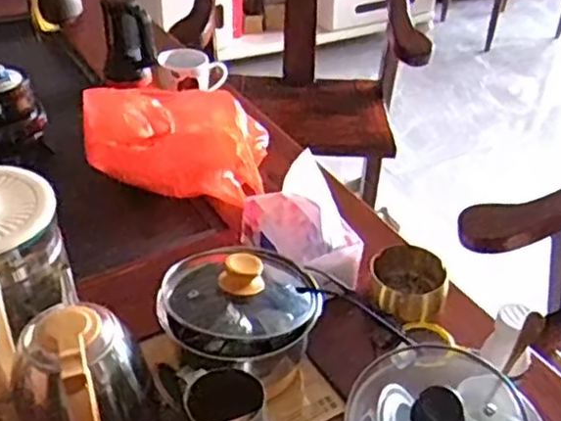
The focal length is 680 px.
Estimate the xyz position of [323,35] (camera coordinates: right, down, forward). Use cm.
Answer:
(15.4, -62.1, 242.8)

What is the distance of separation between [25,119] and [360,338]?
1.870 feet

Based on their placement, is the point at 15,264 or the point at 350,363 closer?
the point at 15,264

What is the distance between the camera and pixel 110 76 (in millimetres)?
1199

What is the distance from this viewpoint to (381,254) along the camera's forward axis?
82.4 centimetres

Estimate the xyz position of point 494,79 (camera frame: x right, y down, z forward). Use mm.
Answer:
(807, -492, 2538)

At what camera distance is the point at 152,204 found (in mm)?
955

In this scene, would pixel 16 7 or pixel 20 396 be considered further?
pixel 16 7

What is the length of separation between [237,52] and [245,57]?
0.109 ft

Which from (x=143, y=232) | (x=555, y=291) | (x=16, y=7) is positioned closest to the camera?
(x=143, y=232)

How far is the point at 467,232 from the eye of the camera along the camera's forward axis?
1038mm

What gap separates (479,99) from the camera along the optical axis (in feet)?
7.11

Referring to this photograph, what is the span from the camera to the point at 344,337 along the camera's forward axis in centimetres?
76.8

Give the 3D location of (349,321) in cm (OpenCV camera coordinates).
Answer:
(7.9, 12.8, 77.3)

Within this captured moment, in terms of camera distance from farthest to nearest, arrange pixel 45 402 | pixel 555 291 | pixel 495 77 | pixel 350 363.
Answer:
pixel 495 77 → pixel 555 291 → pixel 350 363 → pixel 45 402

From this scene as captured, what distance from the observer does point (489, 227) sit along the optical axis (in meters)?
1.03

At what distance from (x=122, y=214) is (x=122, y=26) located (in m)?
0.37

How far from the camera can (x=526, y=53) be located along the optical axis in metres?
2.45

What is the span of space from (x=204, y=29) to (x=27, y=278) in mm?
974

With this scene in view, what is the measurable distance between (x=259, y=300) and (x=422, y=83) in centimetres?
166.0

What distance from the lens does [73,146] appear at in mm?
980

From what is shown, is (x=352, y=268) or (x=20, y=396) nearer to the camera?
(x=20, y=396)

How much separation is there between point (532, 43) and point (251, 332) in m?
2.10
